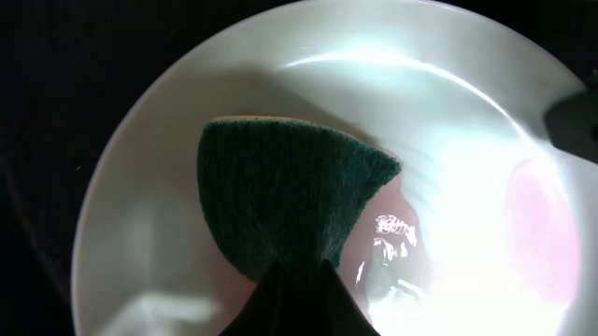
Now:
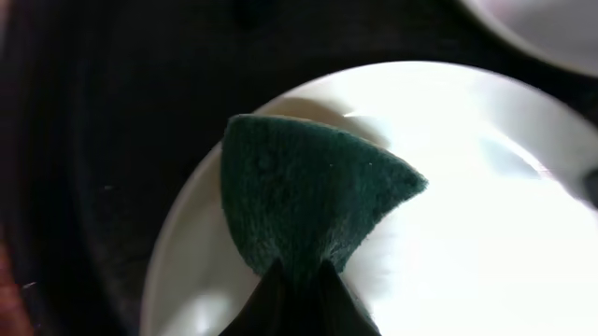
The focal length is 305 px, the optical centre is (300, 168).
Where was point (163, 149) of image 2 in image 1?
[77, 106]
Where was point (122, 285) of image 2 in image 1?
[45, 253]
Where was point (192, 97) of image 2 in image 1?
[105, 46]
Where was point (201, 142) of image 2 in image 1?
[117, 96]
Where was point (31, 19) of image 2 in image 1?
out of view
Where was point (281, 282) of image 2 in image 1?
on the gripper
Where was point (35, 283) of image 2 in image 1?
out of view
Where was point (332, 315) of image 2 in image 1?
on the gripper
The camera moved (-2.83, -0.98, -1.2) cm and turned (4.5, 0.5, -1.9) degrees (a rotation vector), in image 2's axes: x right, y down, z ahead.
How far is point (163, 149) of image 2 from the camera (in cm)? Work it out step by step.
Same point in image 1: (77, 106)
Lens distortion: small
Corrected for the turn = (77, 106) rotated by (-4.5, -0.5, 1.9) degrees = (78, 123)
Disparity in x = 78 - 163 = -85 px
Pixels from centre = 78 - 300 = -222 px
Depth = (focal length × move right - pixels from centre × move ahead) / disparity = (305 × (-2.83) - (-222) × (-1.2)) / (-85) = (-863.15 - 266.4) / (-85) = -1129.55 / (-85) = 13.3 cm
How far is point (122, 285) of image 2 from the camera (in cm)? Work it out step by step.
Same point in image 1: (45, 253)
Lens distortion: small
Corrected for the turn = (45, 253) rotated by (-4.5, -0.5, 1.9) degrees = (31, 271)
Disparity in x = 31 - 122 = -91 px
Pixels from centre = 31 - 300 = -269 px
Depth = (focal length × move right - pixels from centre × move ahead) / disparity = (305 × (-2.83) - (-269) × (-1.2)) / (-91) = (-863.15 - 322.8) / (-91) = -1185.95 / (-91) = 13.0 cm
